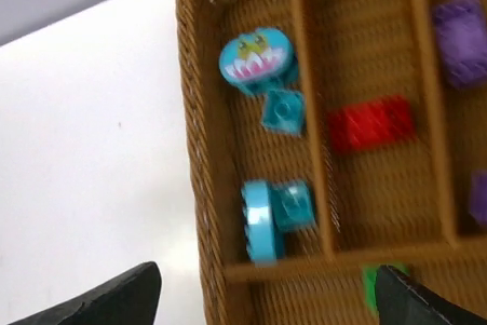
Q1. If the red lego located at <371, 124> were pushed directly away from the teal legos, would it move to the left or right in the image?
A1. Right.

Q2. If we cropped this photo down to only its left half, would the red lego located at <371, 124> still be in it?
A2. No.

